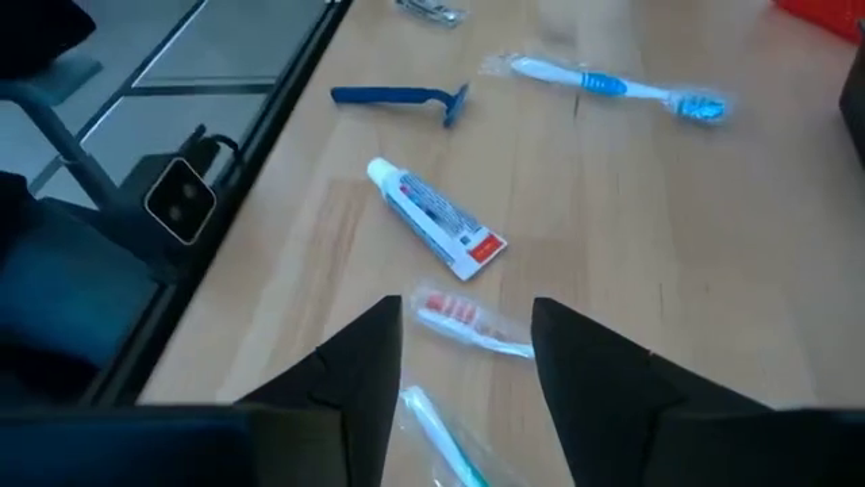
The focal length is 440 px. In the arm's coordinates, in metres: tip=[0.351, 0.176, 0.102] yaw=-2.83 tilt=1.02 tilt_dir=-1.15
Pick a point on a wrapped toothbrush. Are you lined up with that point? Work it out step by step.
Wrapped toothbrush: pixel (466, 325)
Spot straight below the gripper: (497, 432)
Offset right in the picture ≈ -0.011 m
Offset up in the picture ≈ 0.049 m
Picture right, in the arm's axes = (cos(yaw), sin(yaw)) = (cos(-2.83), sin(-2.83)) = (-0.952, -0.307)
Picture up, in the arm's axes = (-sin(yaw), cos(yaw)) = (0.307, -0.952)
Move = offset right × picture right + offset up × picture up = -0.011 × (-0.952, -0.307) + 0.049 × (0.307, -0.952) = (0.026, -0.043) m
New position = tip + move = (0.351, 0.176) + (0.026, -0.043) = (0.377, 0.133) m
Distance to move = √(0.026² + (-0.043)²) = 0.050 m
Lined up (within 0.02 m)? 0.050 ≥ 0.02, so no
